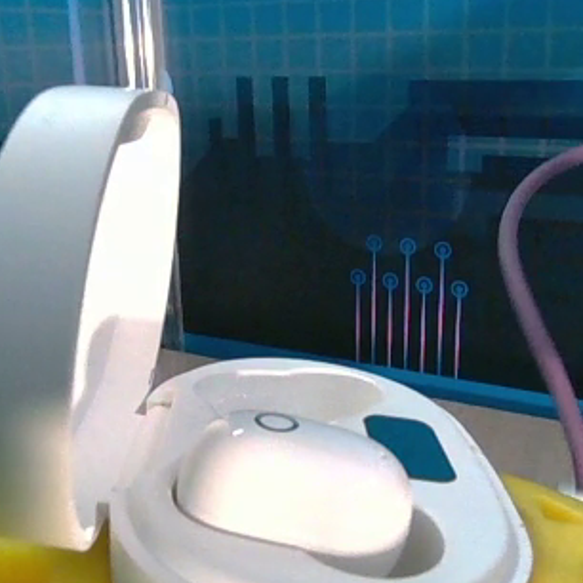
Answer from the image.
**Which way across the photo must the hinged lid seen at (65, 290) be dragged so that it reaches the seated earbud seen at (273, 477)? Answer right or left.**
right

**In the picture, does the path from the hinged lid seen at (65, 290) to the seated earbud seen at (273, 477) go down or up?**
down

